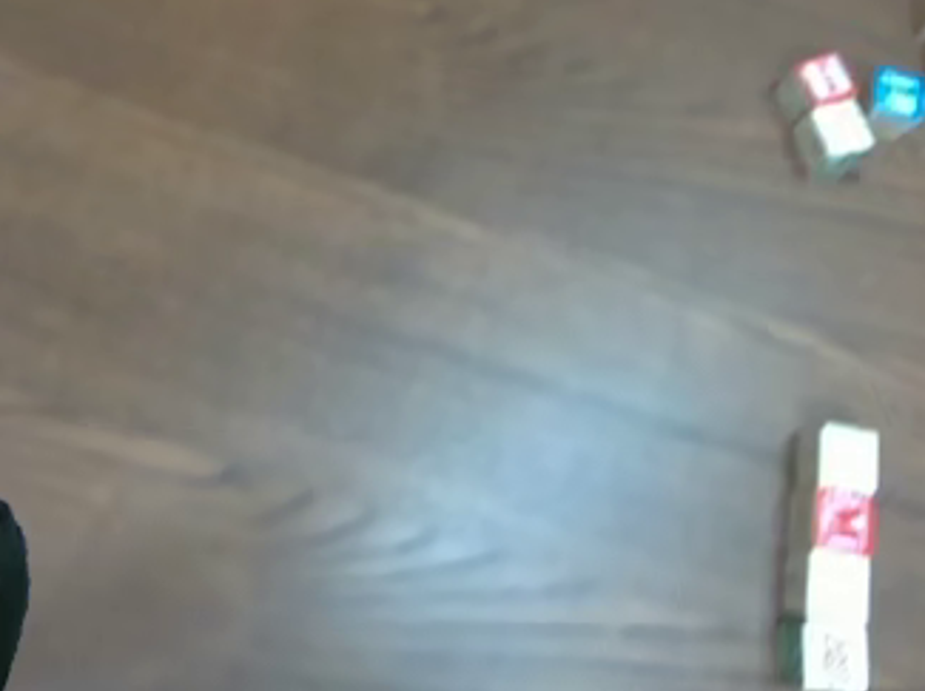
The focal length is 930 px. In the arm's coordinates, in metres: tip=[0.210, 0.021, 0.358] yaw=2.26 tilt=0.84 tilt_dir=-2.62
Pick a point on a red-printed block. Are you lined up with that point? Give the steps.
Red-printed block: at (843, 507)
Spot straight below the gripper: (347, 573)
Error right in the image ≈ 0.240 m
Error up in the image ≈ 0.032 m
Image right, in the arm's axes = (cos(yaw), sin(yaw)) = (cos(2.26), sin(2.26)) = (-0.636, 0.772)
Image up, in the arm's axes = (-sin(yaw), cos(yaw)) = (-0.772, -0.636)
Move = error right × image right + error up × image up = 0.240 × (-0.636, 0.772) + 0.032 × (-0.772, -0.636) = (-0.177, 0.165) m
New position = tip + move = (0.210, 0.021) + (-0.177, 0.165) = (0.033, 0.186) m
Distance to move = √((-0.177)² + 0.165²) = 0.242 m
Lined up (within 0.02 m)? 0.242 ≥ 0.02, so no
